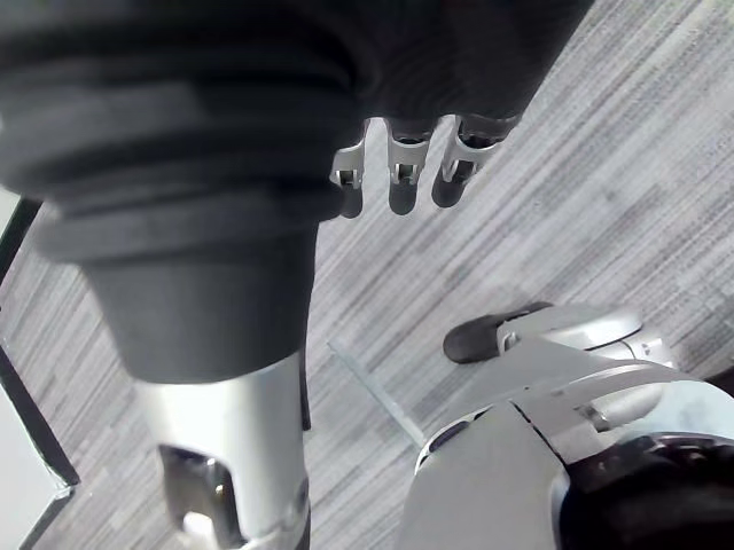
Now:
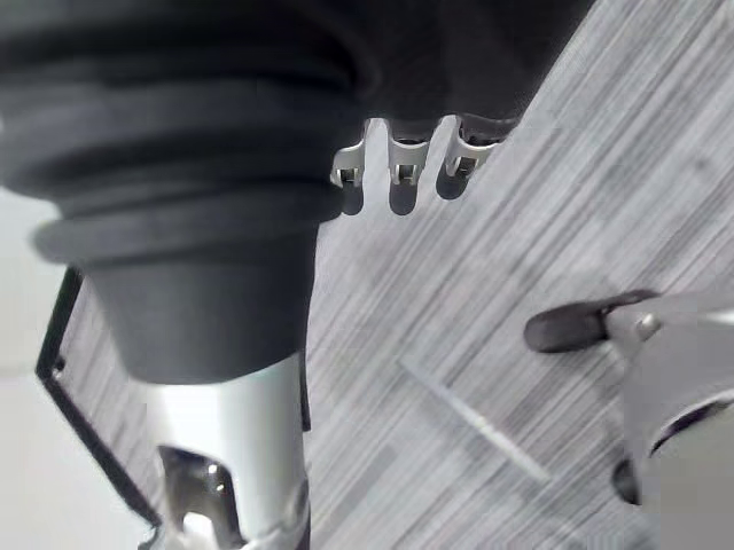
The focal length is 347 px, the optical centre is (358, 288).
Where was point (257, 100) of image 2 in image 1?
on the gripper
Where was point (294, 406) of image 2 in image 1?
on the gripper
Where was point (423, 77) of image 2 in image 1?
on the gripper
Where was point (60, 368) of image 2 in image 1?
hidden
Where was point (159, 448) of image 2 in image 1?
on the gripper
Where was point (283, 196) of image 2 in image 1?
on the gripper
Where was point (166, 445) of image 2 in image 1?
on the gripper
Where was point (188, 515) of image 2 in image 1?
on the gripper
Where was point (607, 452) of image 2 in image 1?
hidden
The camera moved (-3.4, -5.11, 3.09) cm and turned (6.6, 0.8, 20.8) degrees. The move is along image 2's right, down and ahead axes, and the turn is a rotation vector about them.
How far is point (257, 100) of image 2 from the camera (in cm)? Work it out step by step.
In image 1: it moves with the camera, so can't triangulate
Estimated depth ≈ 4.5 cm
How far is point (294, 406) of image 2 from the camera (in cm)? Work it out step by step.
In image 1: it moves with the camera, so can't triangulate
Estimated depth ≈ 6.1 cm
